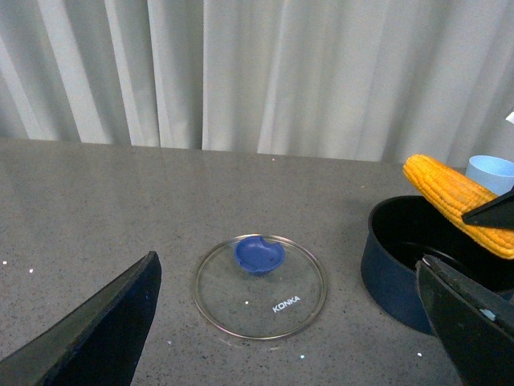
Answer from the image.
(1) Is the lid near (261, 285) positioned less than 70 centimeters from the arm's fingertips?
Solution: Yes.
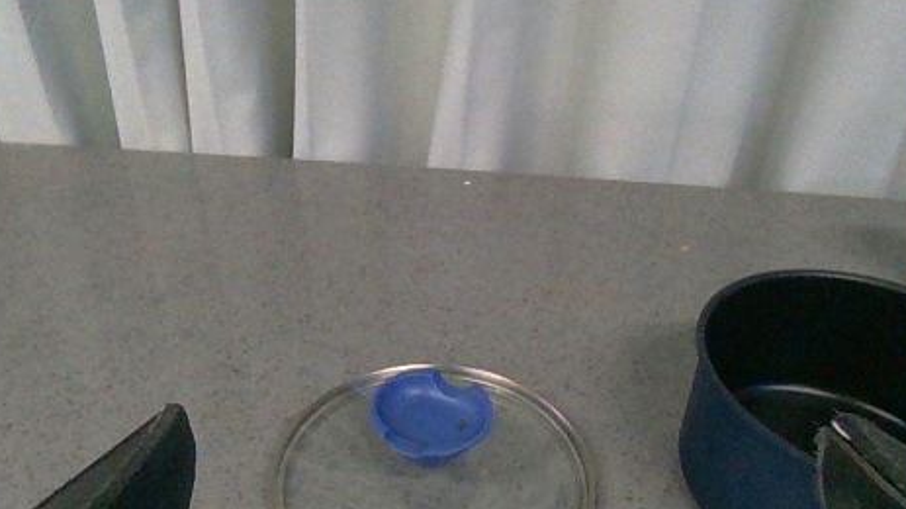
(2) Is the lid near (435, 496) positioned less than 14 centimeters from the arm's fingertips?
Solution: No.
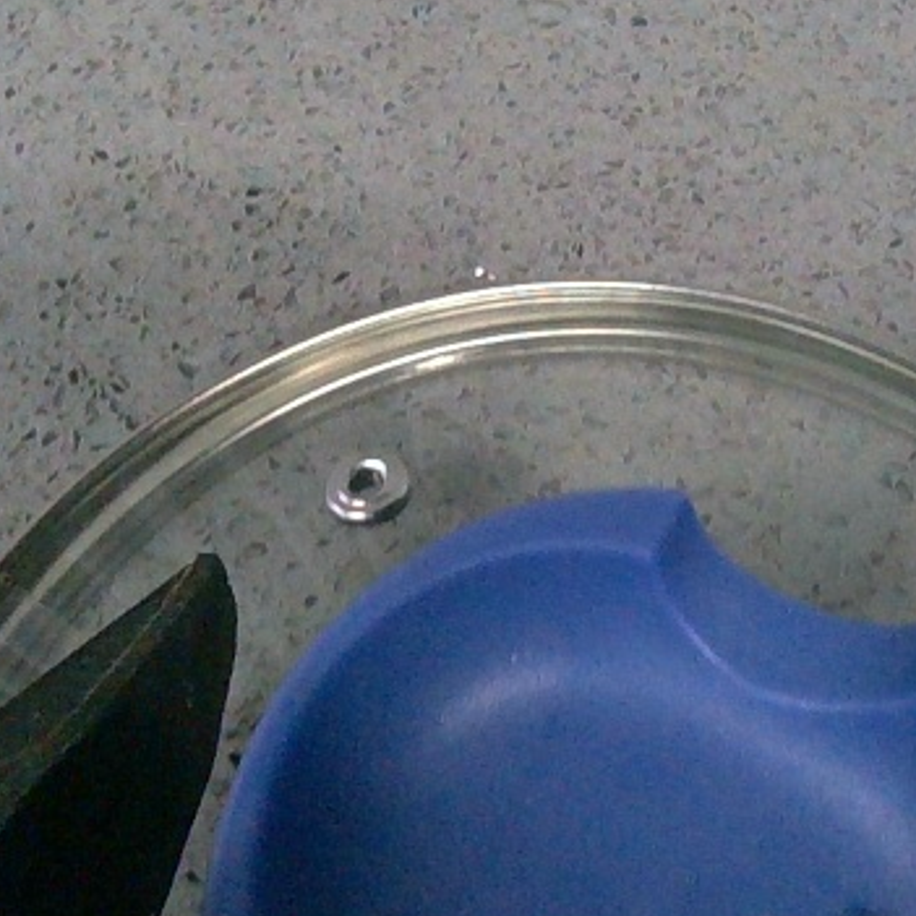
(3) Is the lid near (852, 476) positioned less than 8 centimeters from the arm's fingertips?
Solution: Yes.
